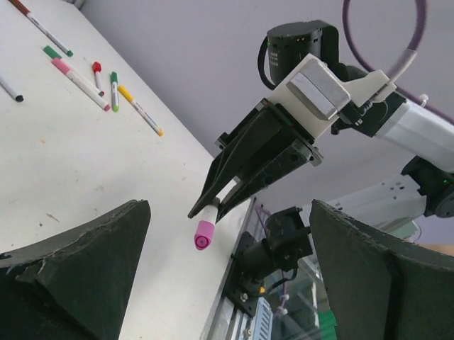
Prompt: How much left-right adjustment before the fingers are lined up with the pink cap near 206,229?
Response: Looks like 1.6 cm to the left.

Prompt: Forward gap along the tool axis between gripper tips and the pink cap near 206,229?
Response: Looks like 1.5 cm.

